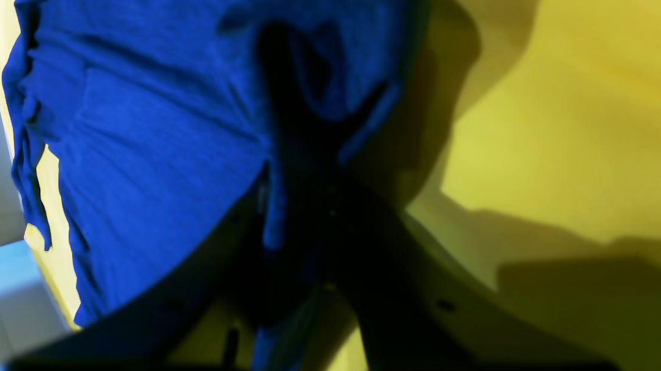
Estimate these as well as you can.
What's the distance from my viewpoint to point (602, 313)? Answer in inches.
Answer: about 3.3 in
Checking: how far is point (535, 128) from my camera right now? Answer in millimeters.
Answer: about 85 mm
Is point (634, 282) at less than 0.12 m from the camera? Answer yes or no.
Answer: yes
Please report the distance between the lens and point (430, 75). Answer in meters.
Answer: about 0.093 m
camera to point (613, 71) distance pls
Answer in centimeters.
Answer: about 7.3 cm
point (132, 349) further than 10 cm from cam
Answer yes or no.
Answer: no
